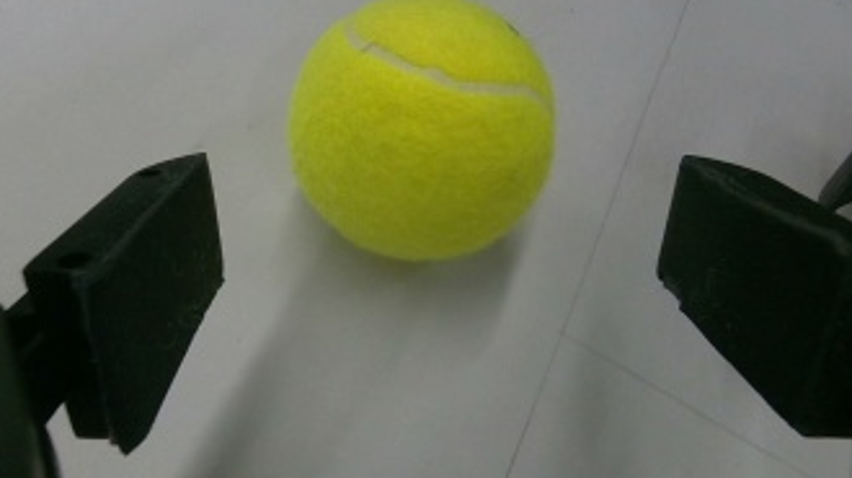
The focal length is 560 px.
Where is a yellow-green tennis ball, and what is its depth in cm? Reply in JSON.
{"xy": [422, 99], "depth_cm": 11.1}
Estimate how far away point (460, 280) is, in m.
0.17
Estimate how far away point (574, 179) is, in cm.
19.3
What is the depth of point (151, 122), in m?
0.17
